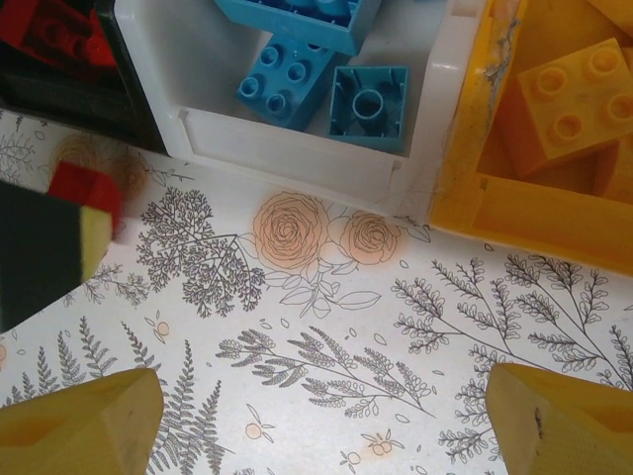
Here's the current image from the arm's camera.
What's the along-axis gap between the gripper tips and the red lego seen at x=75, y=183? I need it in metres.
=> Roughly 0.125 metres ahead of the tips.
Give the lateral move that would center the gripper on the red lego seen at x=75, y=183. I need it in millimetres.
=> Roughly 128 millimetres to the left for the red lego seen at x=75, y=183.
